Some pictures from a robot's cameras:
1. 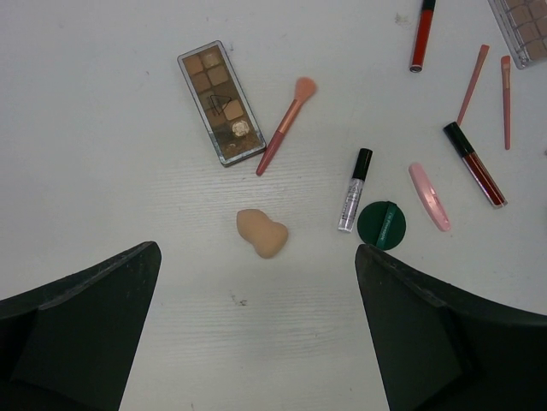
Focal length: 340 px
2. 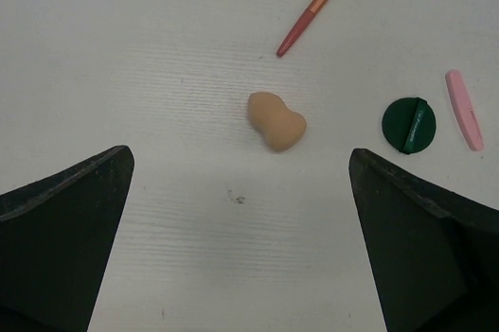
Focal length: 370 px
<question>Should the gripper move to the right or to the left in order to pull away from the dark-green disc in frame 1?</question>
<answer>Left.</answer>
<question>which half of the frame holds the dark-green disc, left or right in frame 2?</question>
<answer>Right.</answer>
